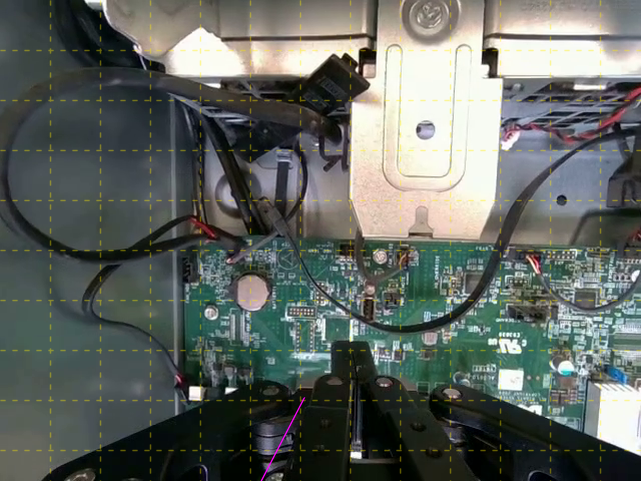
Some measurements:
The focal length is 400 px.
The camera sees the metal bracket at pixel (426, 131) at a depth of 5.1 in.
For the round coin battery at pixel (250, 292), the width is 0.9 in.
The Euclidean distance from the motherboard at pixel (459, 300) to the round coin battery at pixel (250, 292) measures 4.5 in.
